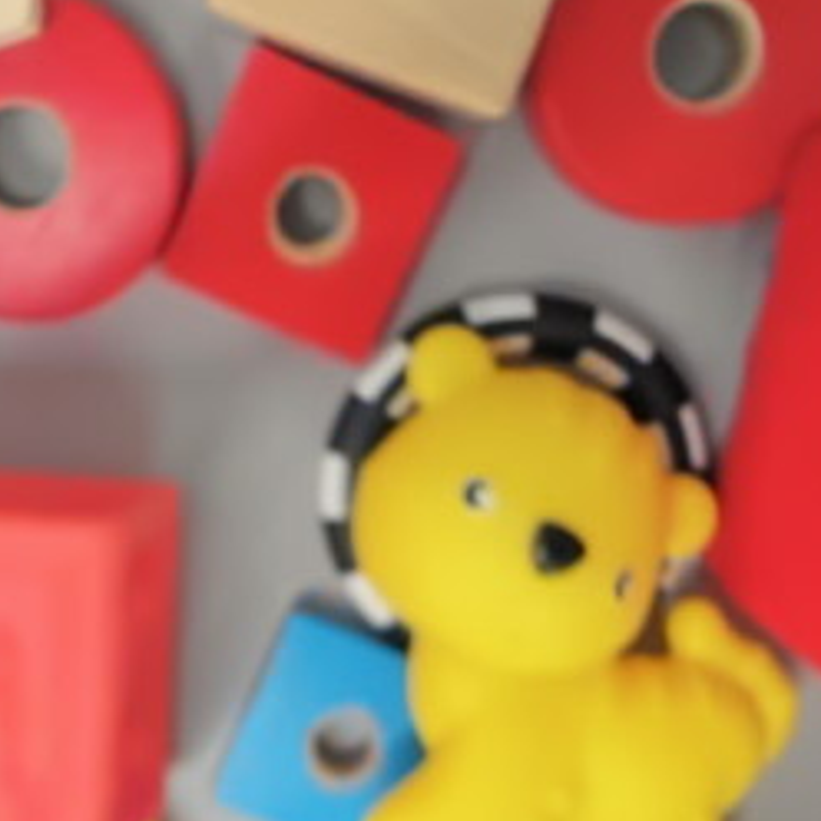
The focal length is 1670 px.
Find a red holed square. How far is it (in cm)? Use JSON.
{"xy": [302, 144], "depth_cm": 24.8}
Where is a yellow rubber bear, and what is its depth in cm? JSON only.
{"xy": [518, 518], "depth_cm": 23.5}
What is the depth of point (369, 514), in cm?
25.4
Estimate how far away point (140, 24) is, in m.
0.253
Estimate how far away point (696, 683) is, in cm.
25.9
